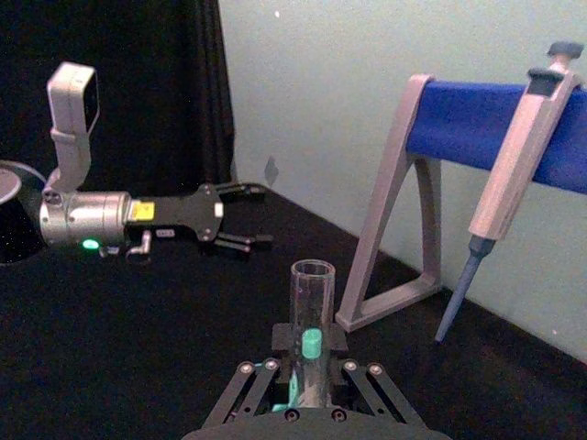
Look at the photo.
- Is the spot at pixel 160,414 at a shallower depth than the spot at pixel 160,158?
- Yes
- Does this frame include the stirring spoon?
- No
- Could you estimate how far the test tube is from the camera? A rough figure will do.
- 138mm
